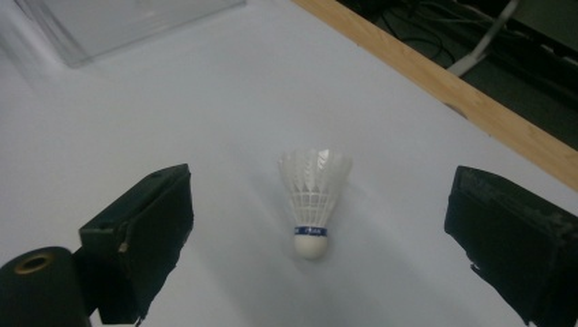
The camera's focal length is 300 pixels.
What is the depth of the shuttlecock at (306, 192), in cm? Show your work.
Actual size ≈ 7.0 cm
Opposite edges: (293, 237), (319, 149)
Apparent size = √((319 − 293)² + (237 − 149)²) = 92 px
Distance from the camera = focal length × actual size ÷ apparent size = 300 × 7.0 ÷ 92 = 22.8 cm
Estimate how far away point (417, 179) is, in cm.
29.2
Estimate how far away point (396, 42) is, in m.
0.453
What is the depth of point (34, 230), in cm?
22.2
